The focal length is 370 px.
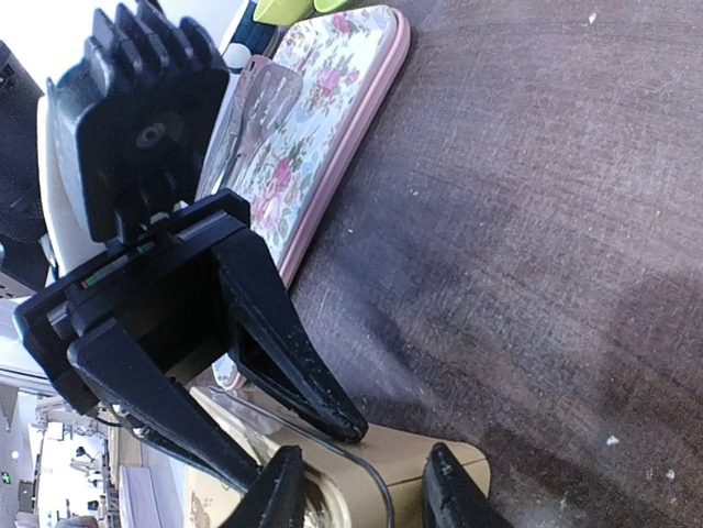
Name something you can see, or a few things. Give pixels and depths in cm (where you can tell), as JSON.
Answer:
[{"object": "floral tray", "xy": [330, 121]}, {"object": "silvery utensil", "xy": [261, 105], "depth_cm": 29.8}]

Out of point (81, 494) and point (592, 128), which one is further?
point (81, 494)

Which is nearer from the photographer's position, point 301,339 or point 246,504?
point 246,504

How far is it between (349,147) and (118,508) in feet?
12.171

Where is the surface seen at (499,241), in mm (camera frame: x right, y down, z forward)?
(52, -7, 130)

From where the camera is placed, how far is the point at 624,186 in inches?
3.70

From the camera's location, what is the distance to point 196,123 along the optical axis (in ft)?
0.255

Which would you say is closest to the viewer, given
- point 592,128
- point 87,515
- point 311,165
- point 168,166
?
point 168,166

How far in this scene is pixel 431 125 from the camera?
17.1 centimetres

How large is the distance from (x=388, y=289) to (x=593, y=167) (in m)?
0.103

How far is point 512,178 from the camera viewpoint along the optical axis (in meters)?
0.130

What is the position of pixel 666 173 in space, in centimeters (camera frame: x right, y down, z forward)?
(9.3, -2.7, 8.3)

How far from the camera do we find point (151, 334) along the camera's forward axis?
0.411 ft

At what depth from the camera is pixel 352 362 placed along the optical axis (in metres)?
0.181

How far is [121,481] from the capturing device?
0.523m

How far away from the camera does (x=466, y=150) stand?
150 millimetres

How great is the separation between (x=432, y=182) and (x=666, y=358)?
0.119m

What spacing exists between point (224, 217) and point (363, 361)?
0.305 ft
